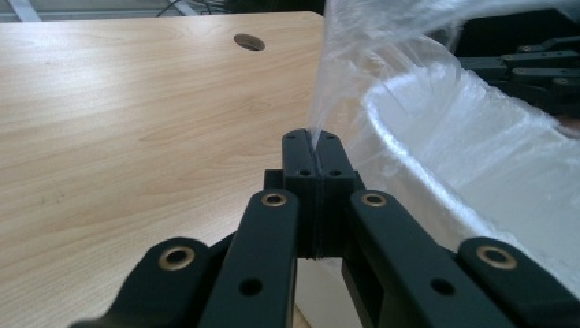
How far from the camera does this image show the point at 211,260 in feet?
0.202

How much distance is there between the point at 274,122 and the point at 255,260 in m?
0.293

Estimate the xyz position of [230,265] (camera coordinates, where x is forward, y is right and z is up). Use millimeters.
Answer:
(55, -11, -19)

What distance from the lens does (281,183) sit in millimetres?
94

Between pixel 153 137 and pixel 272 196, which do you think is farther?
pixel 153 137

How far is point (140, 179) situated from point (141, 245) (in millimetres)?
58

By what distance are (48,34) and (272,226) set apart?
39.2 cm

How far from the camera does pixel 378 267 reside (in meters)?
0.060

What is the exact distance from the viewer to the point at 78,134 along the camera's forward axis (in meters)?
0.248

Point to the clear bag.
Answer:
(370, 70)

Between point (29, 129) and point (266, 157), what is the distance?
0.198 meters

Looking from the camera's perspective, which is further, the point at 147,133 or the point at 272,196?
the point at 147,133

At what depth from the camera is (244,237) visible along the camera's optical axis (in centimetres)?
6.3

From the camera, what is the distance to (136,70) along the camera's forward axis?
326 mm

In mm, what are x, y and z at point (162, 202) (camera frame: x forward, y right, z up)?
(231, -99, -31)

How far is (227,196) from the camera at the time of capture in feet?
0.836

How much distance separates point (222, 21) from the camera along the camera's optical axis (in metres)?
0.468

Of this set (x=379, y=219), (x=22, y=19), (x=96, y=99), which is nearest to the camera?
(x=379, y=219)
